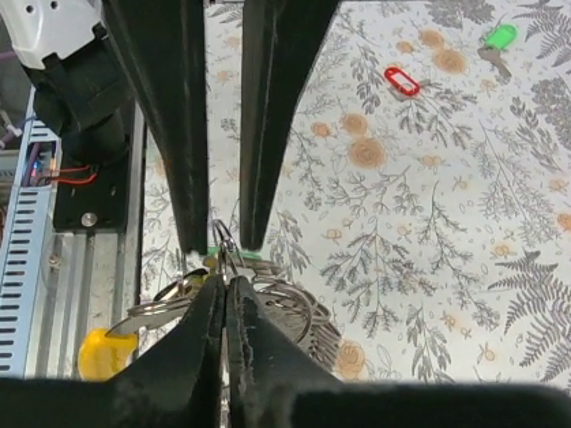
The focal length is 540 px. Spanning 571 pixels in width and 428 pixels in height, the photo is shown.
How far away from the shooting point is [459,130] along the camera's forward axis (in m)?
0.605

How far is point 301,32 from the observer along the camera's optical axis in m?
0.111

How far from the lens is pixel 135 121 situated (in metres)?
0.566

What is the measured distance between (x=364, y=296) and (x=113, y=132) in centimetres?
28.1

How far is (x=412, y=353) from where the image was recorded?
1.542ft

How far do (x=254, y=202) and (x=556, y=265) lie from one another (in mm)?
480

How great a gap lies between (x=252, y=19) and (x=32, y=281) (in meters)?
0.426

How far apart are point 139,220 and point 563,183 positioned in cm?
43.7

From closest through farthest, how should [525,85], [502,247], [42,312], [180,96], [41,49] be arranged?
[180,96], [41,49], [42,312], [502,247], [525,85]

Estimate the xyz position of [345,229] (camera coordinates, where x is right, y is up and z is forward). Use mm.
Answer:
(57, -15, 527)

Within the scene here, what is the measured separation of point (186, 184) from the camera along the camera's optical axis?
4.93 inches

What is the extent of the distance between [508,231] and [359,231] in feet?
0.487

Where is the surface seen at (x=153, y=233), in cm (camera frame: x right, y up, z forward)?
(-12.7, -1.9, 50.3)

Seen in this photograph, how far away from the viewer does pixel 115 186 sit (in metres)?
0.517

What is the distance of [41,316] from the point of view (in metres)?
0.449

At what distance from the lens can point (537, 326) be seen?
0.496 metres

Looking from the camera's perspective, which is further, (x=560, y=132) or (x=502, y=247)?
(x=560, y=132)

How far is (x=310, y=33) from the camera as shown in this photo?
111 millimetres

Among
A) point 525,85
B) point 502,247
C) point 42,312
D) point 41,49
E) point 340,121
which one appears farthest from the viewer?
point 525,85

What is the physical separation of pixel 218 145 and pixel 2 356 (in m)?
0.291

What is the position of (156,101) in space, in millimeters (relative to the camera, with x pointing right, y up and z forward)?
(-28, 24, 113)

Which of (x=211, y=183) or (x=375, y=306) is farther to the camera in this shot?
(x=211, y=183)

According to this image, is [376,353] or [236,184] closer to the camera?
[376,353]
